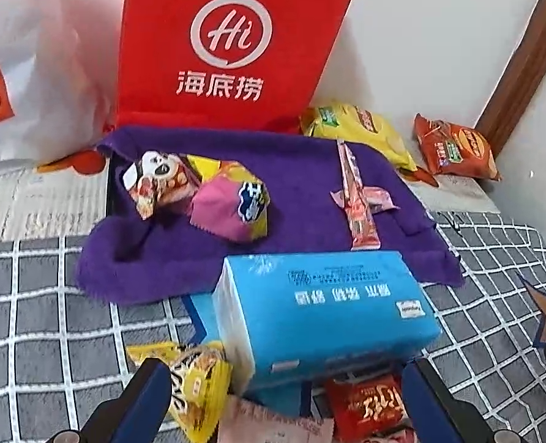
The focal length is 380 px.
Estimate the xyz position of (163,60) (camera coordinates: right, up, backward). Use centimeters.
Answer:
(-11.5, 17.1, -35.9)

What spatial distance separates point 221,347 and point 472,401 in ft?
0.758

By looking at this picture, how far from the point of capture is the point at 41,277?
0.258 meters

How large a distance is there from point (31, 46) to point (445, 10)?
587 mm

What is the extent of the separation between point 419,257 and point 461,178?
357 millimetres

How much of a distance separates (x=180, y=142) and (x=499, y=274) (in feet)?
1.408

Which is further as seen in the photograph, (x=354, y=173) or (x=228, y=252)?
(x=354, y=173)

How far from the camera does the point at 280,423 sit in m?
0.219

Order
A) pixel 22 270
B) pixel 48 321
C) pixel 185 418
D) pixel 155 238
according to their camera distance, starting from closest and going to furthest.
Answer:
pixel 185 418, pixel 48 321, pixel 22 270, pixel 155 238

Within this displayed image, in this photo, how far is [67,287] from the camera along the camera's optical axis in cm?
26.0

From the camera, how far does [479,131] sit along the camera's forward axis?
0.700 meters

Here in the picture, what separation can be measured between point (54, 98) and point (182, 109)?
0.477 feet

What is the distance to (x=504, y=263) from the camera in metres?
0.449

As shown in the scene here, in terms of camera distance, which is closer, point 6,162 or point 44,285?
point 44,285

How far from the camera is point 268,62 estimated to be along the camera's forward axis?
38.8 cm

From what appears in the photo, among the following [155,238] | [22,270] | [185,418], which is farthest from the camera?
[155,238]

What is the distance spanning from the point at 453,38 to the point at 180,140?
1.631 ft

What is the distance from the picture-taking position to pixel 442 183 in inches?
22.69

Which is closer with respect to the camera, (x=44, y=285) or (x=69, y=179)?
(x=44, y=285)

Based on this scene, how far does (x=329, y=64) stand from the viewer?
0.539 meters

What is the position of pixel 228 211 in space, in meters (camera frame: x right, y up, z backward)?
(-0.033, 0.007, -0.280)

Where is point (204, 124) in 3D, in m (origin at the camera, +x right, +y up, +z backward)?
(-0.079, 0.114, -0.423)

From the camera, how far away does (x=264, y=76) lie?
400 mm
